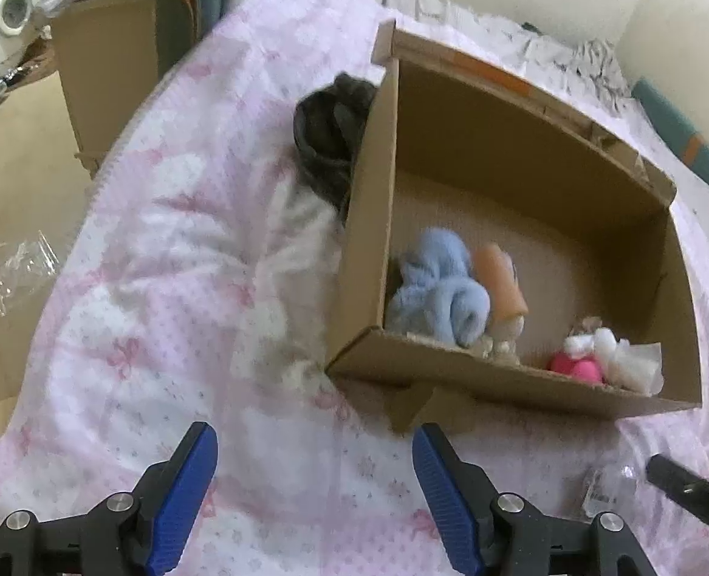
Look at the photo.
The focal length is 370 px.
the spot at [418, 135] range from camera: 0.26 meters
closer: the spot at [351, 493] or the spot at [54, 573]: The spot at [54, 573]
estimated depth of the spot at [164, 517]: 0.06 meters
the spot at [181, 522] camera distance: 0.07 meters
